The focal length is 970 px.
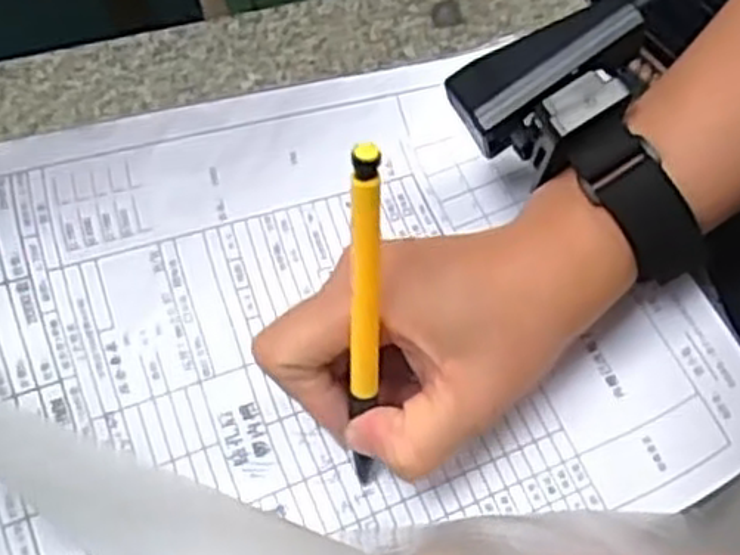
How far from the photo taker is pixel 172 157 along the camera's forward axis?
1.144ft

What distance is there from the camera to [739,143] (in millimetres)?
327

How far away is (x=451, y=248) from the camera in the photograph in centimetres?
33.8

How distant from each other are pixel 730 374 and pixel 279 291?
0.17 m

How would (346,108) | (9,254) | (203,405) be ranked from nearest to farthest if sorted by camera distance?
(9,254) < (203,405) < (346,108)

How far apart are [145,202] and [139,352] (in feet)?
0.17

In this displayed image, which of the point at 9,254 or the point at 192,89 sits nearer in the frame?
the point at 9,254

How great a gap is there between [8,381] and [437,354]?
14.0 cm

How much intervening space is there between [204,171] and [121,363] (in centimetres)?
7.6

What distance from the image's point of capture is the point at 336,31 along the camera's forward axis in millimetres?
440

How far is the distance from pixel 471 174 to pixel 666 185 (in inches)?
3.86

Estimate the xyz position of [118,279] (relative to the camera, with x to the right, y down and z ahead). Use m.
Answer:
(-0.088, 0.001, 0.341)

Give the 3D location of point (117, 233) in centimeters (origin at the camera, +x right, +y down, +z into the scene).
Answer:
(-8.8, -1.5, 34.0)

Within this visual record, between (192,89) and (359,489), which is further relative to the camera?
(192,89)

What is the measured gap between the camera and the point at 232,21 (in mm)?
442

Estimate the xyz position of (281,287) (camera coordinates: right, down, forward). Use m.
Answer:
(-0.034, 0.004, 0.372)

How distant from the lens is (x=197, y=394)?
0.35 meters

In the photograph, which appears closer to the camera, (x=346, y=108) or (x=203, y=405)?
(x=203, y=405)

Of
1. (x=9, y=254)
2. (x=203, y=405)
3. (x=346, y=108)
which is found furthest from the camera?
(x=346, y=108)

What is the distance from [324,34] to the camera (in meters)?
0.44

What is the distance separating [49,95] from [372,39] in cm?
14.5

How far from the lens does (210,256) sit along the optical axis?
0.36 m

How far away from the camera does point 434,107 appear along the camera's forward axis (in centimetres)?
41.4
